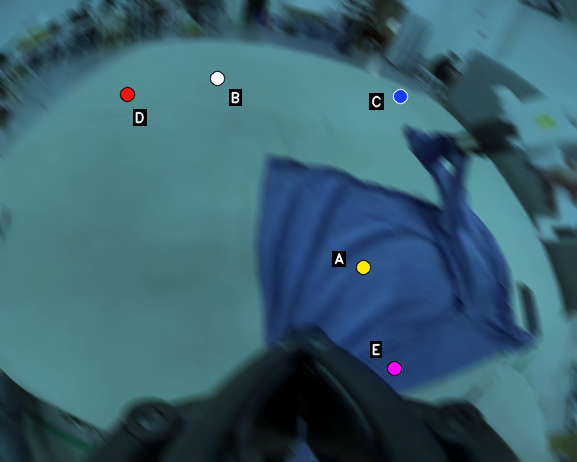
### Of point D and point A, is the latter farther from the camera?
No.

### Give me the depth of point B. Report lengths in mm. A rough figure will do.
About 534mm.

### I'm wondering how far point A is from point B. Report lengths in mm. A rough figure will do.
About 643mm.

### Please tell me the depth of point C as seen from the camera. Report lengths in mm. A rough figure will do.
About 839mm.

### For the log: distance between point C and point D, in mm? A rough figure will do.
About 1095mm.

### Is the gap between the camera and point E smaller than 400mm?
Yes.

